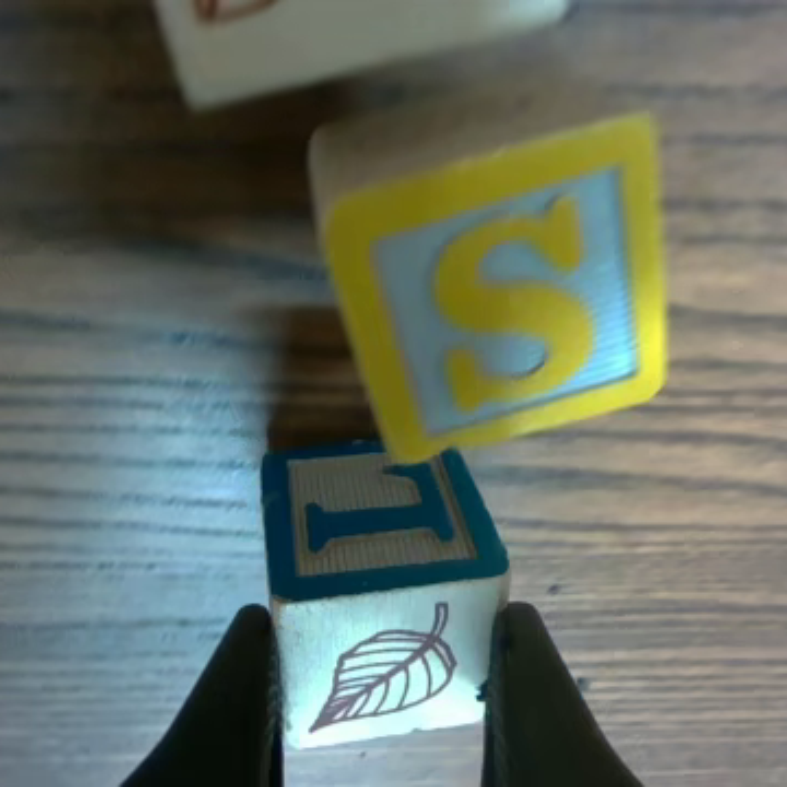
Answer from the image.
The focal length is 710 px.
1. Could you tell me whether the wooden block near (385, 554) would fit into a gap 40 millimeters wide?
Yep
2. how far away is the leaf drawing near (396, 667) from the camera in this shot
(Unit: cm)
8.5 centimeters.
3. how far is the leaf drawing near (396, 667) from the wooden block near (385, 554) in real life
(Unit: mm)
About 14 millimeters.
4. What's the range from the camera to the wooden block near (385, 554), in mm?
85 millimeters.
